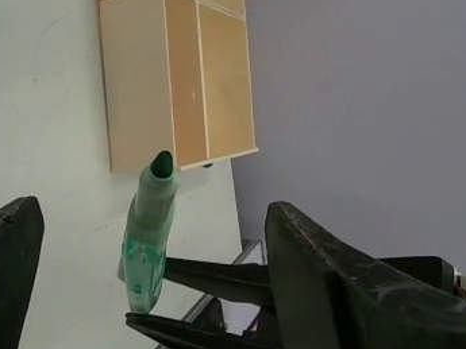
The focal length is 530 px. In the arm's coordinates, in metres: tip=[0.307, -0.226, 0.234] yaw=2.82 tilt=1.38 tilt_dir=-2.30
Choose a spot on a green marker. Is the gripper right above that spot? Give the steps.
Green marker: at (149, 217)
Spot straight below the gripper: (151, 211)
Offset right in the picture: about 0.010 m
Offset up in the picture: about -0.001 m
Picture right, in the arm's axes = (cos(yaw), sin(yaw)) = (cos(2.82), sin(2.82)) = (-0.949, 0.316)
Picture up, in the arm's axes = (-sin(yaw), cos(yaw)) = (-0.316, -0.949)
Move = offset right * picture right + offset up * picture up = 0.010 * (-0.949, 0.316) + (-0.001) * (-0.316, -0.949) = (-0.009, 0.004) m
New position = tip + move = (0.307, -0.226) + (-0.009, 0.004) = (0.298, -0.222) m
Distance to move = sqrt((-0.009)^2 + 0.004^2) = 0.010 m
Lined up (within 0.02 m)? 0.010 < 0.02, so yes
